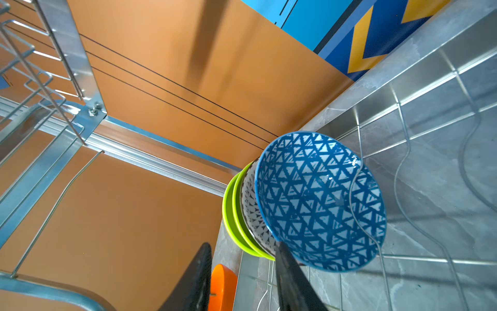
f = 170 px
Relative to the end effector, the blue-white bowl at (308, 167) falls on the right.
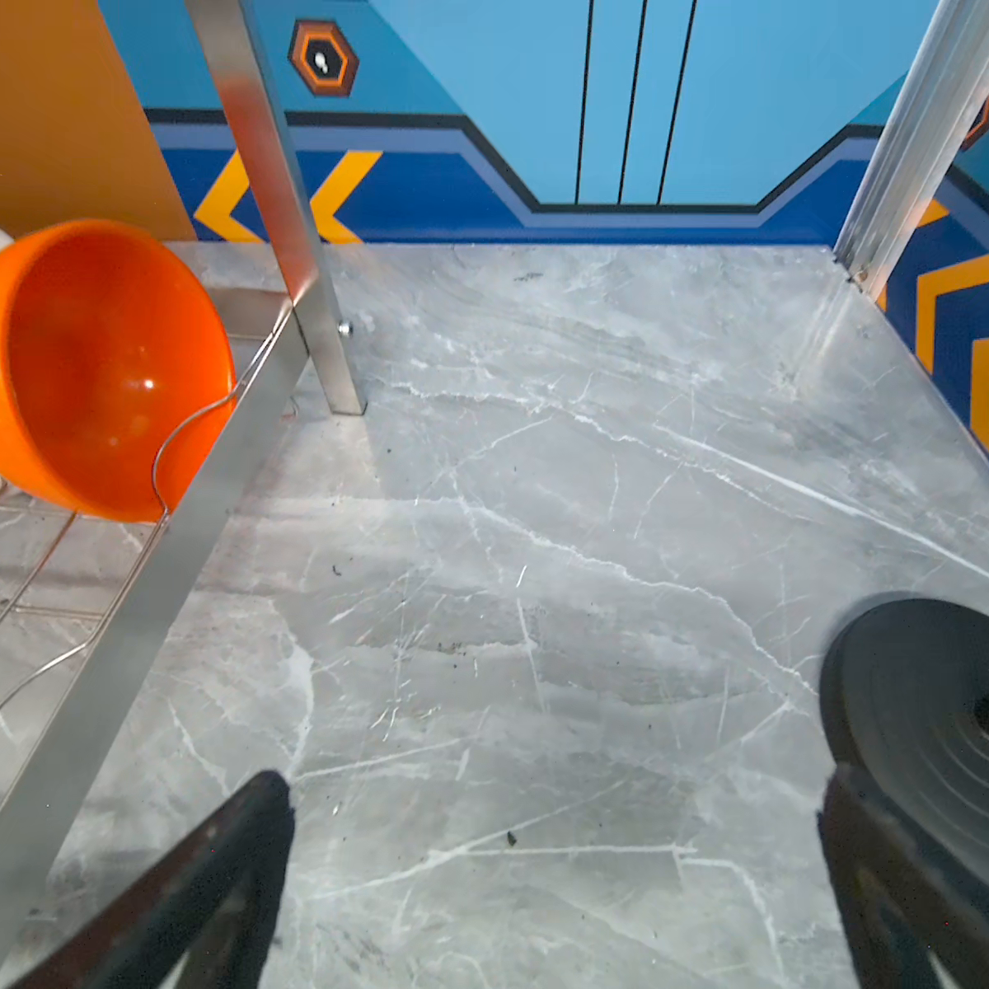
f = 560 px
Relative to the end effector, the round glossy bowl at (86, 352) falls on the left.
